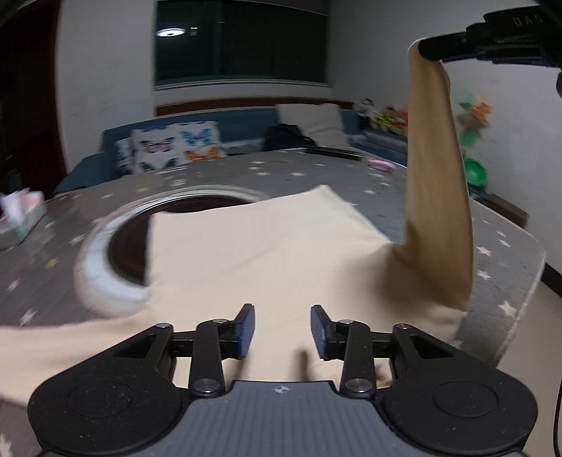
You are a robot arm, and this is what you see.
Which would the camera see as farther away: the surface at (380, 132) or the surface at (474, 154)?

The surface at (380, 132)

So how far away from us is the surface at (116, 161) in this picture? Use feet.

4.7 feet

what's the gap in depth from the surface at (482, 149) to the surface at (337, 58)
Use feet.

3.5 feet

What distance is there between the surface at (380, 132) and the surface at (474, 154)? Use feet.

3.0 feet

